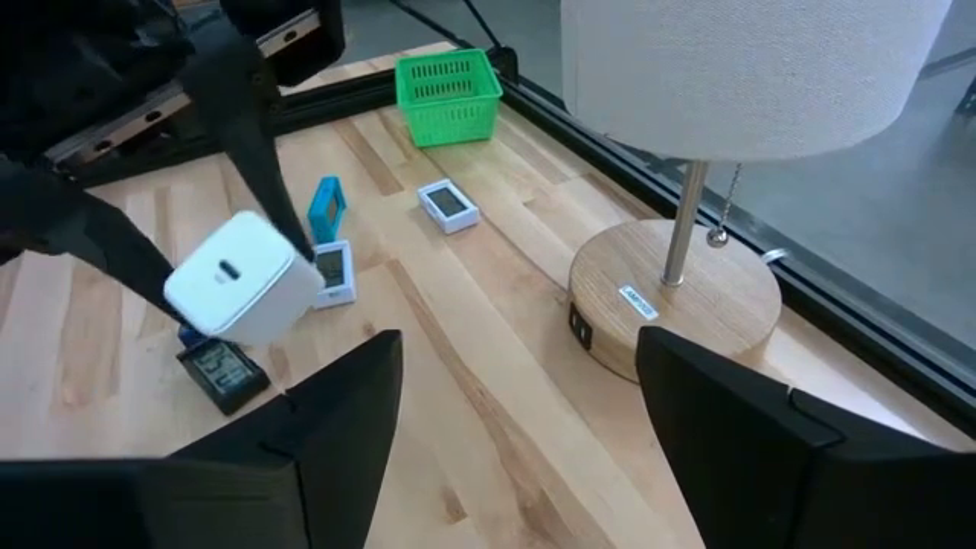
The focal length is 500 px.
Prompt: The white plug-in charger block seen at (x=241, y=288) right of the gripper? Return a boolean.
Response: false

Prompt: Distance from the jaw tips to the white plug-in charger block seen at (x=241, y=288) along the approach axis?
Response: 52 millimetres

